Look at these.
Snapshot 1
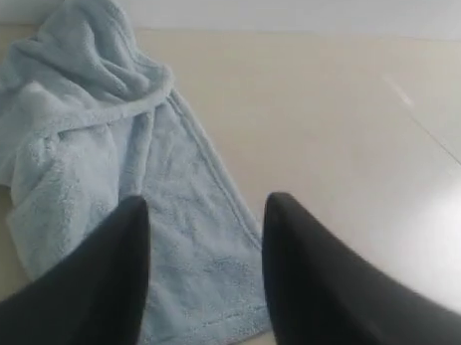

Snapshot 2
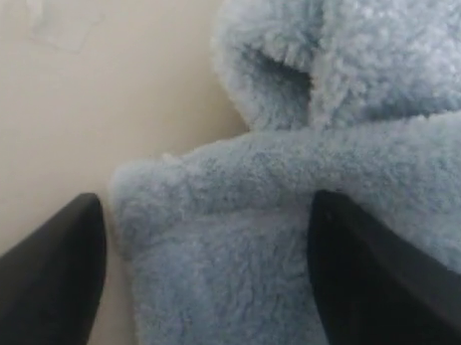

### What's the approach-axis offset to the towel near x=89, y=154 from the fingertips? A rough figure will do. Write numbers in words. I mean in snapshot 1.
thirty-one centimetres

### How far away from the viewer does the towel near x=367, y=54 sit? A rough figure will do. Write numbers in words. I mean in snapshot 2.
nine centimetres

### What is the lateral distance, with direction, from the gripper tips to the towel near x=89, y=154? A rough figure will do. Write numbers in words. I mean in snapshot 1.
eleven centimetres left

